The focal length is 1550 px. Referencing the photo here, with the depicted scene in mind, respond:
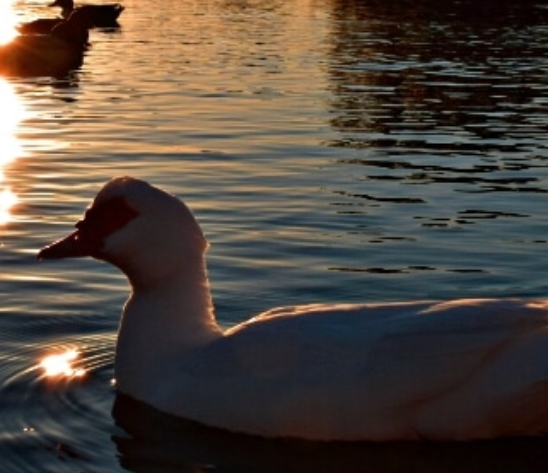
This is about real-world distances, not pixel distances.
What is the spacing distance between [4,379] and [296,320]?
4.90 ft

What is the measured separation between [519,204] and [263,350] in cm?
527

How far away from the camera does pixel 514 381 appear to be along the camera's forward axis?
546 centimetres

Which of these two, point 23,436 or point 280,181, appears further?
point 280,181

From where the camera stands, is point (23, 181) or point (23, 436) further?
point (23, 181)

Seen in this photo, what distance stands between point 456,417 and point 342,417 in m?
0.41

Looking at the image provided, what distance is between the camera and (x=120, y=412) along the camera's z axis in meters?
6.23

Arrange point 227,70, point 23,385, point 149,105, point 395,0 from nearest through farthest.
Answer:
point 23,385 → point 149,105 → point 227,70 → point 395,0

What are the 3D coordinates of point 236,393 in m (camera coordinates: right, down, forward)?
(-0.14, 0.58, 5.77)

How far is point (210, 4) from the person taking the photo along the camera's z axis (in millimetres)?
37680

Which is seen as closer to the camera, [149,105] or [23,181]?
[23,181]

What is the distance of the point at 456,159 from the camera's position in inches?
510

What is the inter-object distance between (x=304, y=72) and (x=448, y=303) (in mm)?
14963

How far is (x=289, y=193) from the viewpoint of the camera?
11.0 m

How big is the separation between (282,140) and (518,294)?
19.9 ft

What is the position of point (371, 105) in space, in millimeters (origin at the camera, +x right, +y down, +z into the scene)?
(1066, -1438, 16874)

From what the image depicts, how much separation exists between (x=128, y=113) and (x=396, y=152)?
3655mm

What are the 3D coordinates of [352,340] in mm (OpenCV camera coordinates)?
(280, 371, 5549)

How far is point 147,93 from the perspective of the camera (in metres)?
17.9

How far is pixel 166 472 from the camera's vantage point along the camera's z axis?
5630 mm

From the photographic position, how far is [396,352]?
5468mm

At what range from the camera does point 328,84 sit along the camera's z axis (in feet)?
62.5

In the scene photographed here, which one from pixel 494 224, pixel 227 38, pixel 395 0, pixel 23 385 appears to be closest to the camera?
pixel 23 385
